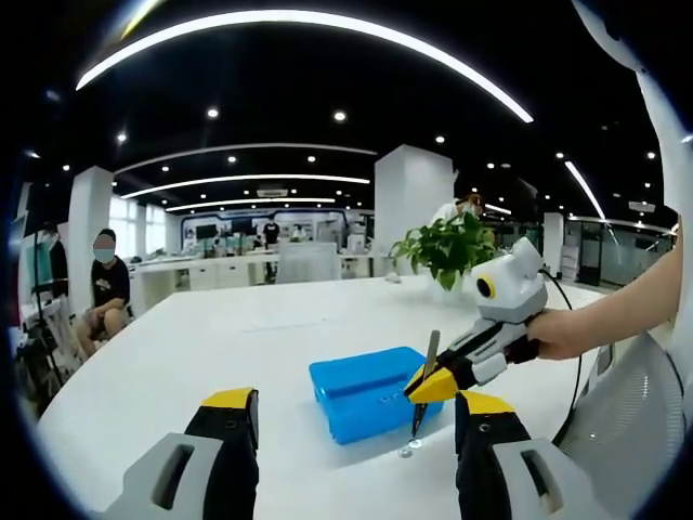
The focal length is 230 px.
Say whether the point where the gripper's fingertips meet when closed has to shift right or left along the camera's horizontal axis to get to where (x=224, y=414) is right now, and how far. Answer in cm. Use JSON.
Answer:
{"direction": "left", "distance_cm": 5.9}

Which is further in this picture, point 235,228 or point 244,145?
point 235,228

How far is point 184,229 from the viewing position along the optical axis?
14.237 ft

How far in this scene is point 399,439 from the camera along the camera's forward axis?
0.733ft

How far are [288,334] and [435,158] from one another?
3.800 metres

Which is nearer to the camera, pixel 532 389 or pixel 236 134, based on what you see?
pixel 532 389

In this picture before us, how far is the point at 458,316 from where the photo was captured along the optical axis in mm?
658

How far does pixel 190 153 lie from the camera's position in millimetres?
2643

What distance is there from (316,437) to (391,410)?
97 millimetres

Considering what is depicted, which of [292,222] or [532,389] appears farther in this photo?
[292,222]

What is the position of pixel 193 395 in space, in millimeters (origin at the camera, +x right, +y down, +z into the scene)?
(-262, 180, 257)

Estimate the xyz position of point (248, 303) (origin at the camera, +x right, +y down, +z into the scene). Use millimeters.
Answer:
(-410, 82, 775)

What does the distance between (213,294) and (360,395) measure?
2.961ft

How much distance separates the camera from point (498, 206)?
4435mm

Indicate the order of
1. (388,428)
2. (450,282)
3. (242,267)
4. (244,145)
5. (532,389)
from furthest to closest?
(244,145), (242,267), (450,282), (532,389), (388,428)

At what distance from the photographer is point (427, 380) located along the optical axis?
0.197m

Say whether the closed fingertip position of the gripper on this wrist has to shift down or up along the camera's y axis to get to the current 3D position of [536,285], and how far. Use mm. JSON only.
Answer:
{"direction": "up", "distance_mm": 55}

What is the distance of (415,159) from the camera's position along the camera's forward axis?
3165 millimetres

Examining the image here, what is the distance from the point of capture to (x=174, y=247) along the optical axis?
4302mm

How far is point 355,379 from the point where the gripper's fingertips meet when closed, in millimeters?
230

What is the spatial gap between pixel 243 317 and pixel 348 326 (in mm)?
323

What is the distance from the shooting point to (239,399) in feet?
0.277

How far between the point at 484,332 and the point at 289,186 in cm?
521.3

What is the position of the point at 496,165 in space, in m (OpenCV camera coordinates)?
(2.635, -2.239, 3.384)

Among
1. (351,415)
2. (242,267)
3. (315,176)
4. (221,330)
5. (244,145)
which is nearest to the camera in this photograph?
(351,415)

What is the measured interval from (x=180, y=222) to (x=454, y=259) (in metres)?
6.135

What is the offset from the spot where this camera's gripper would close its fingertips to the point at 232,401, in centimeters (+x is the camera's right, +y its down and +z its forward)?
(-6.1, -0.5, -3.4)
